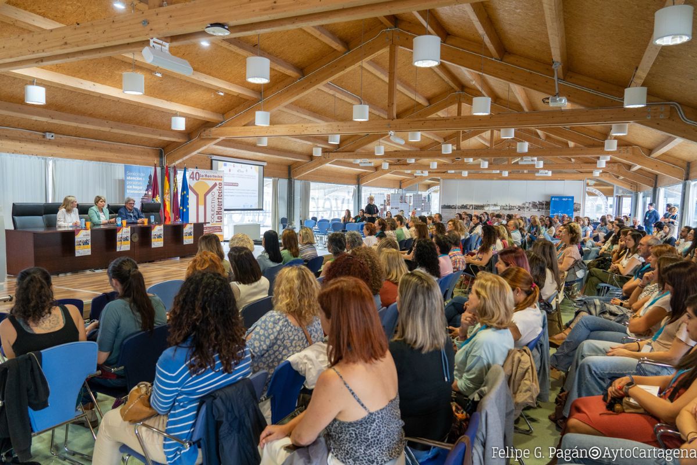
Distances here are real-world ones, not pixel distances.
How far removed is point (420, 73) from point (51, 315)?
11.1 meters

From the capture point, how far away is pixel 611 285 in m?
6.04

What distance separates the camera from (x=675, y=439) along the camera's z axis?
1.91 m

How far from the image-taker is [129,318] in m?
2.74

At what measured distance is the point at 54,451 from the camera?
270cm

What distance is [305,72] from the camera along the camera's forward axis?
415 inches

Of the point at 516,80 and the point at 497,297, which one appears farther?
the point at 516,80

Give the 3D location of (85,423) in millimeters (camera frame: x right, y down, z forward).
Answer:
(-1762, 1279, 2979)

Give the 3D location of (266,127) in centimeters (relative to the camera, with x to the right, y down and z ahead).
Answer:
(-197, -252, 1067)

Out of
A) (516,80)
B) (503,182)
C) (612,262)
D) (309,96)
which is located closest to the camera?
(612,262)

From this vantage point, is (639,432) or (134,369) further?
(134,369)

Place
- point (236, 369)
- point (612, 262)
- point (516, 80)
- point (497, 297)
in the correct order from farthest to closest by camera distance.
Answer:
point (516, 80) > point (612, 262) > point (497, 297) > point (236, 369)

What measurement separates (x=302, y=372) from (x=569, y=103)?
9.23m

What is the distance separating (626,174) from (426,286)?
19.8 meters

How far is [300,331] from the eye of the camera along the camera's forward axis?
249 centimetres

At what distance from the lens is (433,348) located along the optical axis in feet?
6.64

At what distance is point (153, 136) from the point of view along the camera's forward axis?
1084 cm

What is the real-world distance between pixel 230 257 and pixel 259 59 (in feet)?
10.6

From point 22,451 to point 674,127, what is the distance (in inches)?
352

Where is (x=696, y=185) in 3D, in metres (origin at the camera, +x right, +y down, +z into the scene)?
(9.88, -1.33, 12.60)

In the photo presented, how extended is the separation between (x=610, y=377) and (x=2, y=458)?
140 inches

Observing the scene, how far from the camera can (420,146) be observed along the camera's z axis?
1947 cm

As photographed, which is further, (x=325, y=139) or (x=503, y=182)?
(x=503, y=182)
